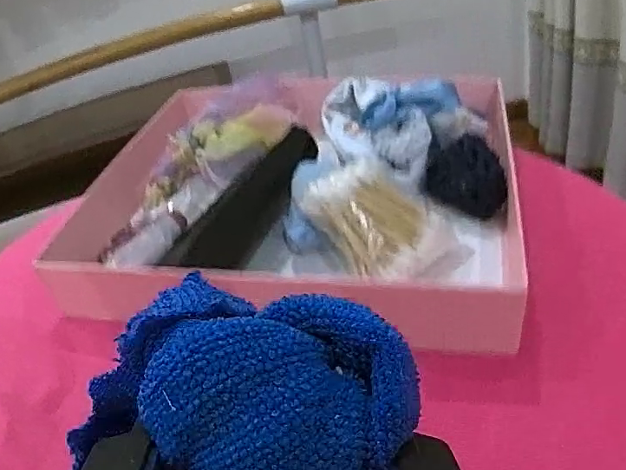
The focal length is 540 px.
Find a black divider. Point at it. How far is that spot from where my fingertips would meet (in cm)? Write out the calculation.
Where the fingertips would meet: at (272, 408), depth ~ 12.9 cm
Black divider: at (248, 213), depth ~ 32.7 cm
Forward = object depth - fingertip depth = 32.7 - 12.9 = 19.8 cm
Right of the fingertips ~ -1.3 cm
Down from the fingertips ~ -6.5 cm
Straight-line distance = sqrt(forward**2 + right**2 + down**2) = sqrt(19.8**2 + (-1.3)**2 + (-6.5)**2) = 20.9 cm
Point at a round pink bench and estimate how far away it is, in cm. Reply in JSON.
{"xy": [621, 413], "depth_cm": 21.6}
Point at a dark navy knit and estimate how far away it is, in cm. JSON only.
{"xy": [469, 174], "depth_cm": 33.3}
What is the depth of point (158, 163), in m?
0.447
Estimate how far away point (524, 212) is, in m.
0.342
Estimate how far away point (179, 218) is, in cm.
34.6
